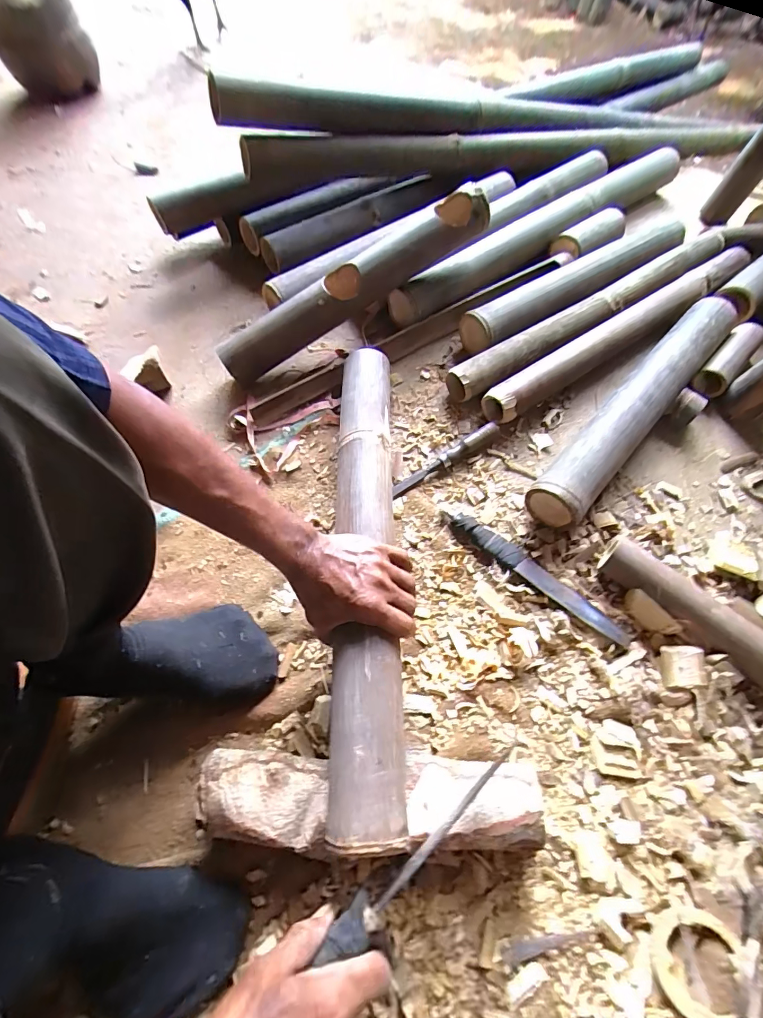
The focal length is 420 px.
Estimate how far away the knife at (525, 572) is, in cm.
55.9
